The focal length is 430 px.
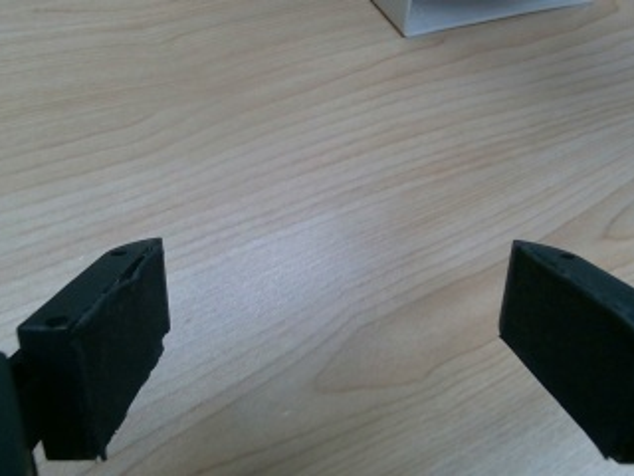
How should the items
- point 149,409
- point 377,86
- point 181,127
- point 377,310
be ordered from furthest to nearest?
point 377,86, point 181,127, point 377,310, point 149,409

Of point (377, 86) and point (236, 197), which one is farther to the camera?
point (377, 86)

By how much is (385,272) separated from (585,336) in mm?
80

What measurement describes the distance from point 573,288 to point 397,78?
16.0cm

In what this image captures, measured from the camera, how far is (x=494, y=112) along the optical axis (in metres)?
0.205

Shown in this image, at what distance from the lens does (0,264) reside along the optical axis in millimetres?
135

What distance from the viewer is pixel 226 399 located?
0.402 ft

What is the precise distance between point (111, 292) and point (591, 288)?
0.081m

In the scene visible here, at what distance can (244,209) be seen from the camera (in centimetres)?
15.8

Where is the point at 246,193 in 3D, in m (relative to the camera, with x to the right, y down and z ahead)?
(-0.027, -0.017, 0.162)

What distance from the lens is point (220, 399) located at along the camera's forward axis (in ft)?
0.401

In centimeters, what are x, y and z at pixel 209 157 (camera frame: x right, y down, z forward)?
(-4.3, -3.2, 17.0)

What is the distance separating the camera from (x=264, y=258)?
0.148m

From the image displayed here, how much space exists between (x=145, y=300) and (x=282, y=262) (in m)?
0.069

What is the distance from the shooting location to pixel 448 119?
198 mm

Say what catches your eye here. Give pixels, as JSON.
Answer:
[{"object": "box", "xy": [476, 14]}]

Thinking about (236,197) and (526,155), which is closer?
(236,197)

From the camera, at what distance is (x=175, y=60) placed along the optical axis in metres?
0.200
